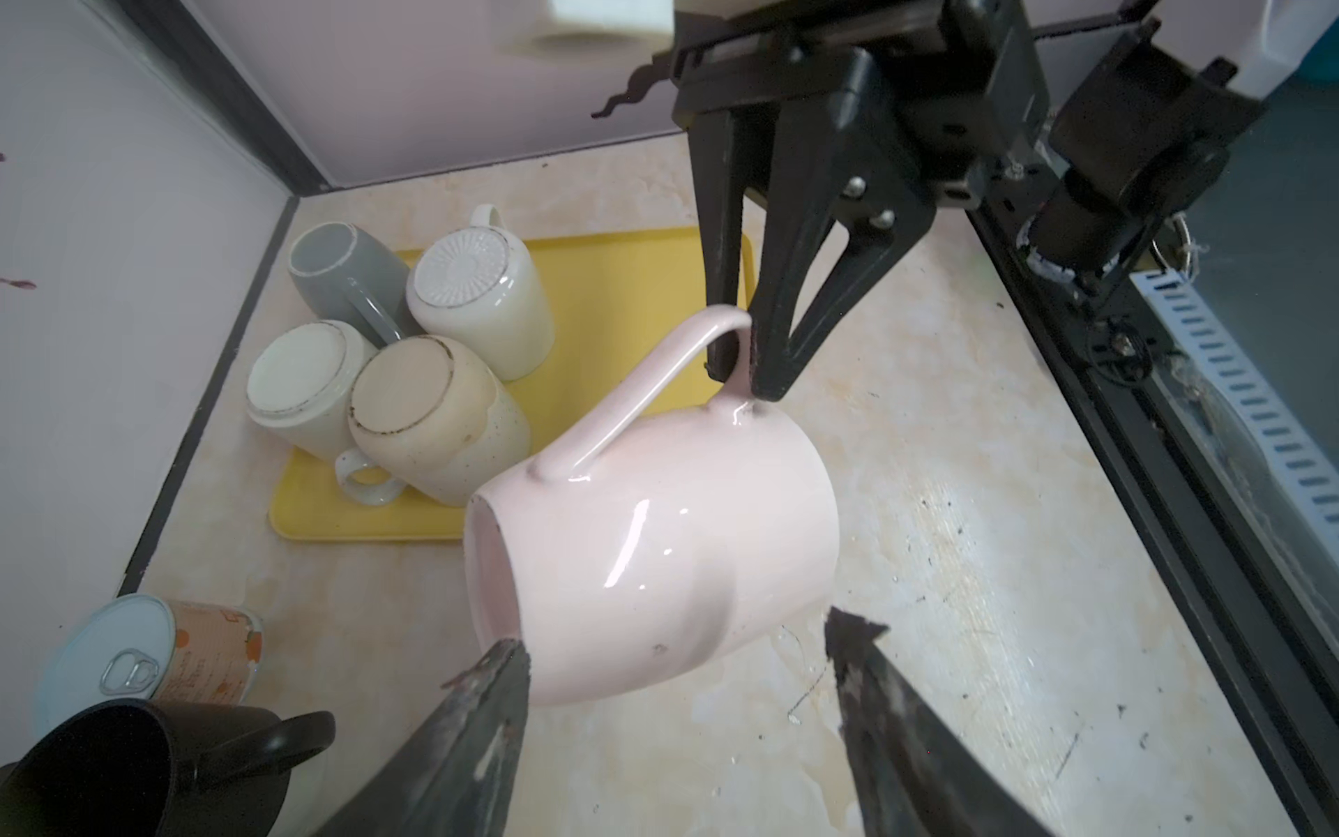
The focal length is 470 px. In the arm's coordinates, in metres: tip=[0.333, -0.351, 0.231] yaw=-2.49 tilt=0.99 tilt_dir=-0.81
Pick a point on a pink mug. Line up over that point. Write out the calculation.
Pink mug: at (653, 538)
Going straight down, the gripper lands at: (696, 673)
Offset right in the image ~ -0.007 m
Offset up in the image ~ 0.028 m
Image right, in the arm's axes = (cos(yaw), sin(yaw)) = (cos(-2.49), sin(-2.49)) = (-0.795, -0.606)
Image up, in the arm's axes = (-sin(yaw), cos(yaw)) = (0.606, -0.795)
Move = offset right * image right + offset up * image up = -0.007 * (-0.795, -0.606) + 0.028 * (0.606, -0.795) = (0.023, -0.018) m
New position = tip + move = (0.333, -0.351) + (0.023, -0.018) = (0.356, -0.369) m
Length of the move = sqrt(0.023**2 + (-0.018)**2) = 0.029 m
Already lined up (within 0.02 m)? 0.029 >= 0.02, so no
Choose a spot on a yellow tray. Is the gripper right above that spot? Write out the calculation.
Yellow tray: at (625, 280)
Going straight down, the gripper lands at: (696, 673)
Offset right in the image ~ -0.077 m
Offset up in the image ~ 0.301 m
Image right, in the arm's axes = (cos(yaw), sin(yaw)) = (cos(-2.49), sin(-2.49)) = (-0.795, -0.606)
Image up, in the arm's axes = (-sin(yaw), cos(yaw)) = (0.606, -0.795)
Move = offset right * image right + offset up * image up = -0.077 * (-0.795, -0.606) + 0.301 * (0.606, -0.795) = (0.244, -0.193) m
New position = tip + move = (0.333, -0.351) + (0.244, -0.193) = (0.577, -0.544) m
Length of the move = sqrt(0.244**2 + (-0.193)**2) = 0.311 m
Lined up (within 0.02 m)? 0.311 >= 0.02, so no
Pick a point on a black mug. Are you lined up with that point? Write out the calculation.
Black mug: at (141, 768)
Going straight down, the gripper lands at: (696, 673)
Offset right in the image ~ -0.294 m
Offset up in the image ~ -0.035 m
Image right, in the arm's axes = (cos(yaw), sin(yaw)) = (cos(-2.49), sin(-2.49)) = (-0.795, -0.606)
Image up, in the arm's axes = (-sin(yaw), cos(yaw)) = (0.606, -0.795)
Move = offset right * image right + offset up * image up = -0.294 * (-0.795, -0.606) + (-0.035) * (0.606, -0.795) = (0.213, 0.206) m
New position = tip + move = (0.333, -0.351) + (0.213, 0.206) = (0.546, -0.145) m
Length of the move = sqrt(0.213**2 + 0.206**2) = 0.296 m
Lined up (within 0.02 m)? 0.296 >= 0.02, so no
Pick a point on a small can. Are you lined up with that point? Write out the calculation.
Small can: at (155, 649)
Going straight down, the gripper lands at: (696, 673)
Offset right in the image ~ -0.324 m
Offset up in the image ~ 0.016 m
Image right, in the arm's axes = (cos(yaw), sin(yaw)) = (cos(-2.49), sin(-2.49)) = (-0.795, -0.606)
Image up, in the arm's axes = (-sin(yaw), cos(yaw)) = (0.606, -0.795)
Move = offset right * image right + offset up * image up = -0.324 * (-0.795, -0.606) + 0.016 * (0.606, -0.795) = (0.267, 0.184) m
New position = tip + move = (0.333, -0.351) + (0.267, 0.184) = (0.600, -0.167) m
Length of the move = sqrt(0.267**2 + 0.184**2) = 0.324 m
Lined up (within 0.02 m)? 0.324 >= 0.02, so no
